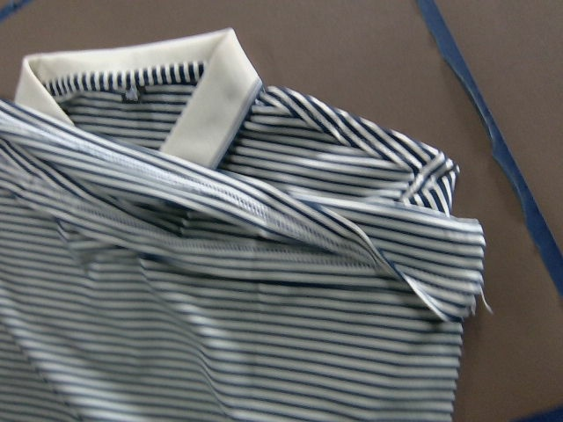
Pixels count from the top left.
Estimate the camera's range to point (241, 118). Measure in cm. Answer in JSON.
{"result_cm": 25.9}
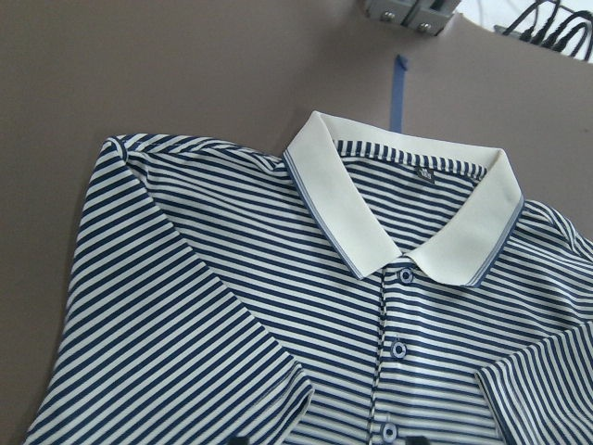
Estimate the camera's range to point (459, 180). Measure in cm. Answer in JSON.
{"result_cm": 32.3}
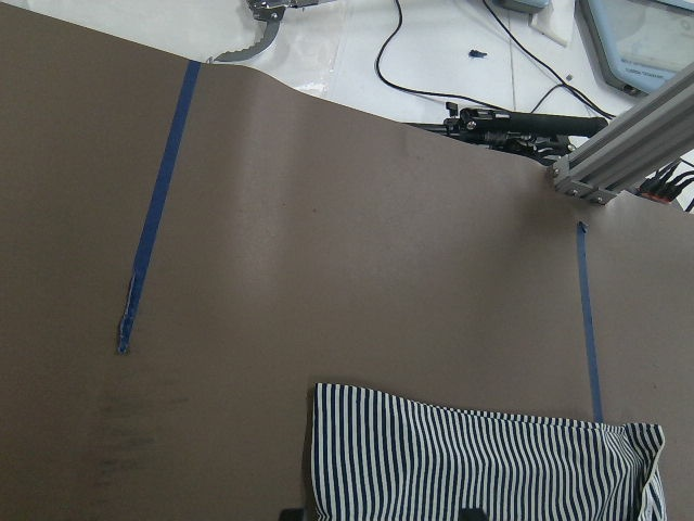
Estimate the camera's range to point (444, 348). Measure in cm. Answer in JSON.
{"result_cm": 42.0}
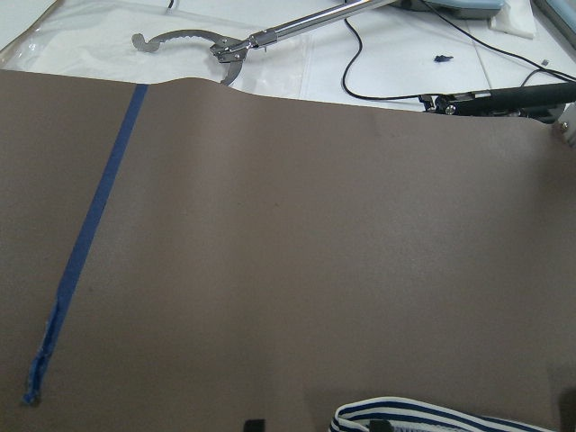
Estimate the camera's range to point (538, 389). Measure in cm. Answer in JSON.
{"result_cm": 24.3}
